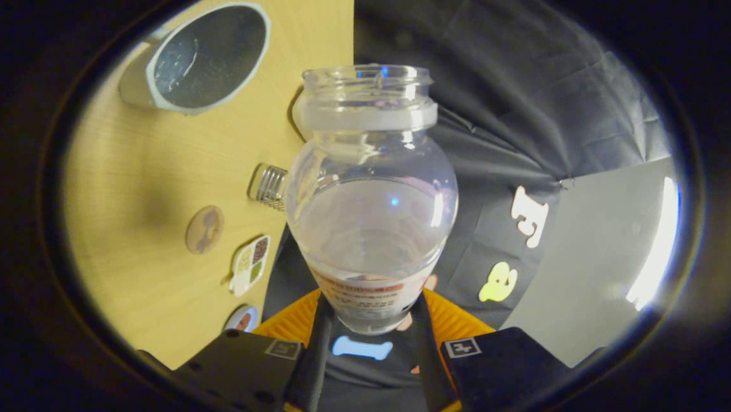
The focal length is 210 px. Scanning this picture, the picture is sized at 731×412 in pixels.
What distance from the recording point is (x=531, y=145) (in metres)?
0.809

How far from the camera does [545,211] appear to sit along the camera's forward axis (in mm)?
893

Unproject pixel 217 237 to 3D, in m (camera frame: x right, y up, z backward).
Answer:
(-0.242, -0.058, -0.274)

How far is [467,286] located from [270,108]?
994 mm

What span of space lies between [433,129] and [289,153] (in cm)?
70.4

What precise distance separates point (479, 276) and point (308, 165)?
99.3 centimetres

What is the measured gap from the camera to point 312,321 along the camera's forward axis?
3.65 inches

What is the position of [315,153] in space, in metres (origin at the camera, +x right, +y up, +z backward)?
(-0.016, 0.019, -0.063)

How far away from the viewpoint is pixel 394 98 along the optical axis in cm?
4.6

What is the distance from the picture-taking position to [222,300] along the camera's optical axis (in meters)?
0.313

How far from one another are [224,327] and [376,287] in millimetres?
498

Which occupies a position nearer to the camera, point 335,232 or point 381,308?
point 335,232

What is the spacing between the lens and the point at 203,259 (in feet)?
0.807

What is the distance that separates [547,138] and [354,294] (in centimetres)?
120.5

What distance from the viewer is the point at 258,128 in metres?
0.289

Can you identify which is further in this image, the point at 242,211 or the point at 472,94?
the point at 472,94

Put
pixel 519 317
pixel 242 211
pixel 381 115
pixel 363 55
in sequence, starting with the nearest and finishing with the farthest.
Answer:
pixel 381 115 → pixel 242 211 → pixel 363 55 → pixel 519 317

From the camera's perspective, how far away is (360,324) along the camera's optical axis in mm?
108

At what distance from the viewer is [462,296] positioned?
0.783 meters

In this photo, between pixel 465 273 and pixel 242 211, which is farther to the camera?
pixel 465 273

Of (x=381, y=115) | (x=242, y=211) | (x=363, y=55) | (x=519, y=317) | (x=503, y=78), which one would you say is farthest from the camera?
(x=519, y=317)

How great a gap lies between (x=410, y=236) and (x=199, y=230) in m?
0.299

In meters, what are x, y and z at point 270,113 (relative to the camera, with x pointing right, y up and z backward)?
(-0.164, 0.181, -0.300)
